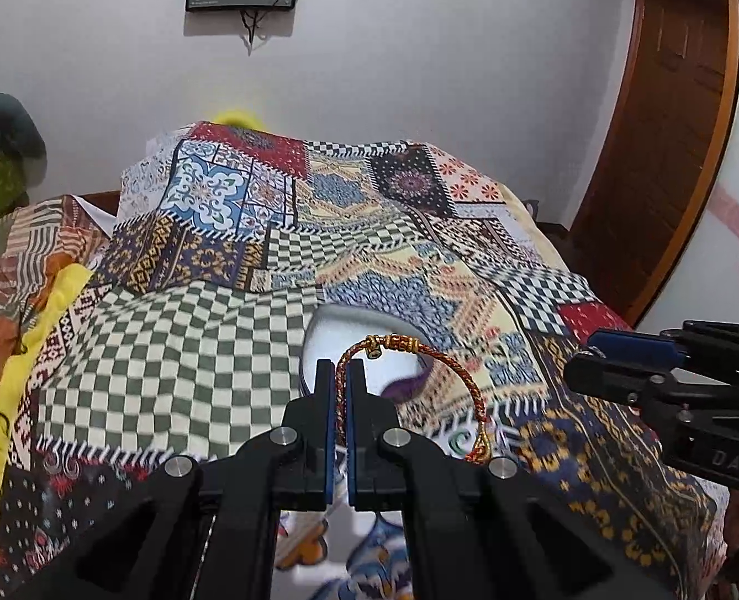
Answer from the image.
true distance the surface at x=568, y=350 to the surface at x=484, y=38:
149.8 centimetres
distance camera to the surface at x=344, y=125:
127.9 centimetres
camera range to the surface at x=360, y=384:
10.7 centimetres
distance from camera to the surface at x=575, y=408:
22.5 centimetres
